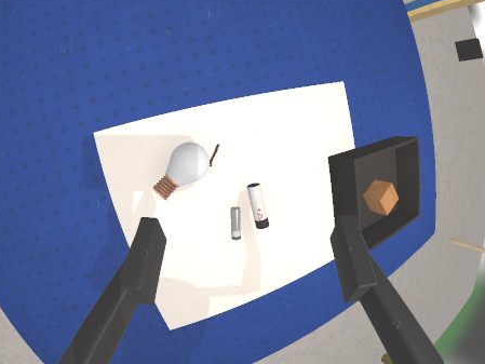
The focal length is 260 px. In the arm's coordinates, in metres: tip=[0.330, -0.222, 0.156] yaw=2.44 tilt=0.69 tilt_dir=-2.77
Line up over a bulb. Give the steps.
Bulb: at (182, 169)
Where the gripper would land if it went straight down: (185, 172)
Error right in the picture ≈ -0.002 m
Error up in the picture ≈ 0.004 m
Picture right, in the arm's axes = (cos(yaw), sin(yaw)) = (cos(2.44), sin(2.44)) = (-0.764, 0.645)
Picture up, in the arm's axes = (-sin(yaw), cos(yaw)) = (-0.645, -0.764)
Move = error right * picture right + error up * picture up = -0.002 * (-0.764, 0.645) + 0.004 * (-0.645, -0.764) = (-0.001, -0.004) m
Target = tip + move = (0.330, -0.222) + (-0.001, -0.004) = (0.329, -0.226) m
Length of the move = sqrt((-0.001)^2 + (-0.004)^2) = 0.004 m
Lined up before moving (within 0.02 m)? 0.004 < 0.02, so yes
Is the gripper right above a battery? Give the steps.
Battery: at (236, 222)
Where the gripper would land if it went straight down: (185, 172)
Error right in the picture ≈ 0.076 m
Error up in the picture ≈ -0.085 m
Picture right, in the arm's axes = (cos(yaw), sin(yaw)) = (cos(2.44), sin(2.44)) = (-0.764, 0.645)
Picture up, in the arm's axes = (-sin(yaw), cos(yaw)) = (-0.645, -0.764)
Move = error right * picture right + error up * picture up = 0.076 * (-0.764, 0.645) + (-0.085) * (-0.645, -0.764) = (-0.003, 0.114) m
Target = tip + move = (0.330, -0.222) + (-0.003, 0.114) = (0.327, -0.108) m
Length of the move = sqrt((-0.003)^2 + 0.114^2) = 0.114 m
Lined up (within 0.02 m)? 0.114 >= 0.02, so no
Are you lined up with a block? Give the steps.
Block: at (380, 196)
Where the gripper would land if it went straight down: (185, 172)
Error right in the picture ≈ 0.359 m
Error up in the picture ≈ -0.072 m
Picture right, in the arm's axes = (cos(yaw), sin(yaw)) = (cos(2.44), sin(2.44)) = (-0.764, 0.645)
Picture up, in the arm's axes = (-sin(yaw), cos(yaw)) = (-0.645, -0.764)
Move = error right * picture right + error up * picture up = 0.359 * (-0.764, 0.645) + (-0.072) * (-0.645, -0.764) = (-0.228, 0.287) m
Target = tip + move = (0.330, -0.222) + (-0.228, 0.287) = (0.102, 0.065) m
Length of the move = sqrt((-0.228)^2 + 0.287^2) = 0.367 m
Lined up (within 0.02 m)? 0.367 >= 0.02, so no
